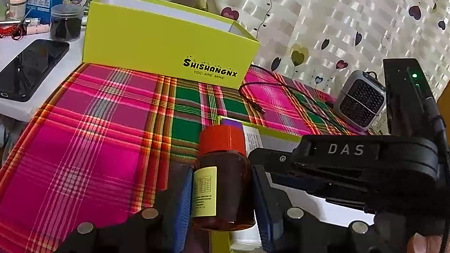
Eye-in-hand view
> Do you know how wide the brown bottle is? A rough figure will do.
About 1 inch.
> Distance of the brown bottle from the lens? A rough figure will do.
I'd estimate 4 inches.
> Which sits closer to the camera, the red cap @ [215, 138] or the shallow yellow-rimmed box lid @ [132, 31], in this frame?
Pretty sure it's the red cap.
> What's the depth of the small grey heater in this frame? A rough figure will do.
The camera is 18 inches from the small grey heater.
